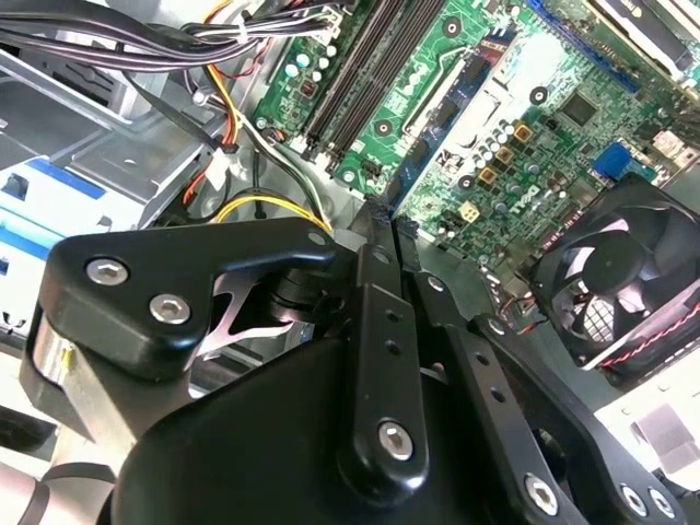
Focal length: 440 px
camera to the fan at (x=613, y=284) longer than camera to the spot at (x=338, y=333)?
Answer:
yes
